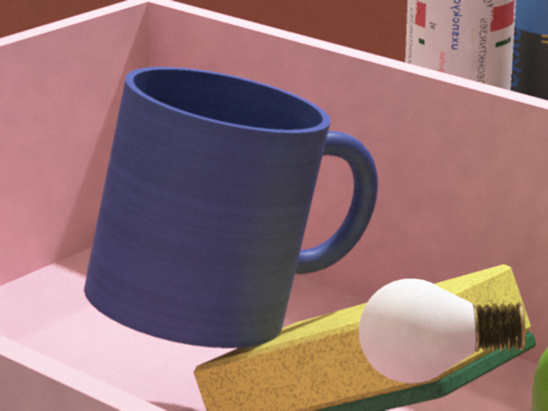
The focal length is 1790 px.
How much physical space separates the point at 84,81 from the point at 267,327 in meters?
0.216

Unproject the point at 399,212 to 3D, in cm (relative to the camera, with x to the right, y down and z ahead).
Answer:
(5.6, 0.3, 80.4)

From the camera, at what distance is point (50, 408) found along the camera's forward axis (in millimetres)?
523

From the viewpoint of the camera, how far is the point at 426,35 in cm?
87.1

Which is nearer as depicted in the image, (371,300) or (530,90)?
(371,300)

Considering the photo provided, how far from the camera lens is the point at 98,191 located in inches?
34.64

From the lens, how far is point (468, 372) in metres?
0.640

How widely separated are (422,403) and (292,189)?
0.427 feet

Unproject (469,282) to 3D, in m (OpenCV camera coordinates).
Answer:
(0.072, 0.028, 0.658)

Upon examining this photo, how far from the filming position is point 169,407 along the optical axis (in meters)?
0.740

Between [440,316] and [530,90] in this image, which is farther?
[530,90]

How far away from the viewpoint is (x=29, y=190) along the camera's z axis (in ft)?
2.766

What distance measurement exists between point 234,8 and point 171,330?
10.039ft

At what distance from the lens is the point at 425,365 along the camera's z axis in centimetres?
59.5

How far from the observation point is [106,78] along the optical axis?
0.863m

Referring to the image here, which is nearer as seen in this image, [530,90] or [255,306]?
[255,306]

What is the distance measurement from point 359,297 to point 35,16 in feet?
9.427
